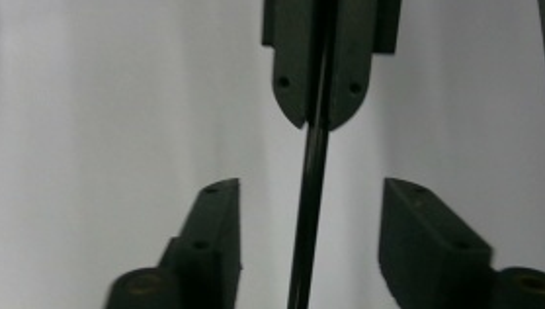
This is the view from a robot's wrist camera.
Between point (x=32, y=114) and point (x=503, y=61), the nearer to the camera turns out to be point (x=503, y=61).
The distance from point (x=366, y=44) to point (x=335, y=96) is 15 millimeters.
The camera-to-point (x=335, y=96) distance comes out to 112 millimeters.
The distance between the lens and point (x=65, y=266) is 220 millimeters.
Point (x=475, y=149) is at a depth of 192 millimeters.
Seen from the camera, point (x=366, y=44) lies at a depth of 108 millimeters.
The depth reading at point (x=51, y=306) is 219 millimeters.
